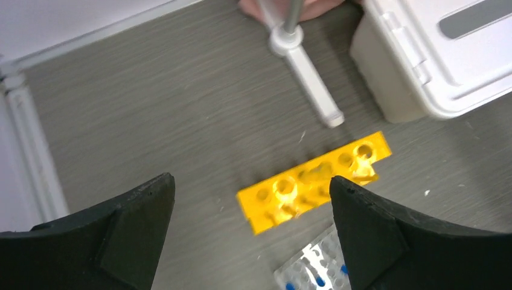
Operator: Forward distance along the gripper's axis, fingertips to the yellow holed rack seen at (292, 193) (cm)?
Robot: 10.1
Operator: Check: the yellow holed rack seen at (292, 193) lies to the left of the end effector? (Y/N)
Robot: N.
